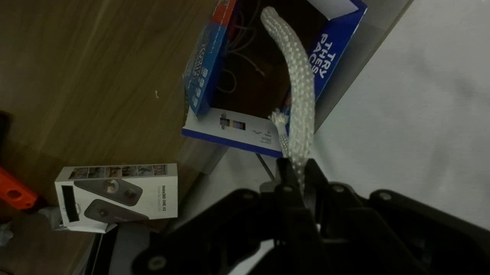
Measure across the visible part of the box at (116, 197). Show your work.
Actual size: about 12.2 cm
Edges: (115, 165), (117, 222)
Size in the image = sqrt((117 - 115)^2 + (222 - 165)^2) = 57 px
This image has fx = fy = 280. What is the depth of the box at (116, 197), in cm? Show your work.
Depth = focal length * actual size / size in the image = 280 * 12.2 / 57 = 59.9 cm
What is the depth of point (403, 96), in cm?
32.8
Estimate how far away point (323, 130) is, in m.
0.419
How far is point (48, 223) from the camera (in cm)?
63.3
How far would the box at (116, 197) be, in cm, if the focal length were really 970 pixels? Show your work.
Depth = focal length * actual size / size in the image = 970 * 12.2 / 57 = 207.6 cm
